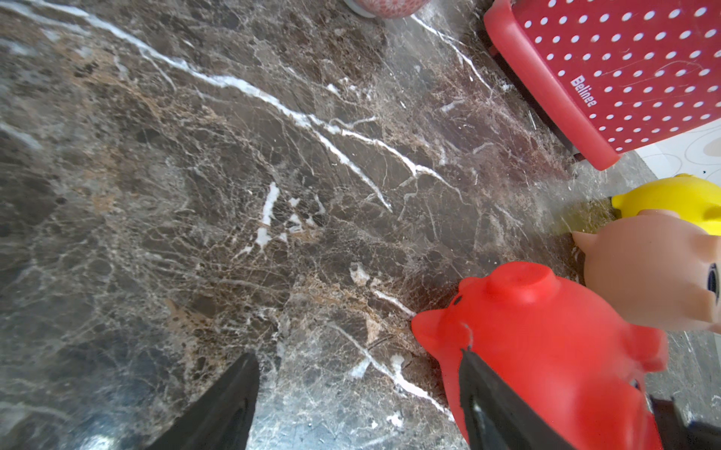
Measured along the approach axis, the fingertips are short of the red piggy bank at pixel 574,358 by 1.3 cm.
Distance from the fingertips to the peach-pink piggy bank at pixel 652,257: 33.2 cm.
Compared with the fingertips, the red piggy bank at pixel 574,358 sits off to the side by 9.7 cm right.
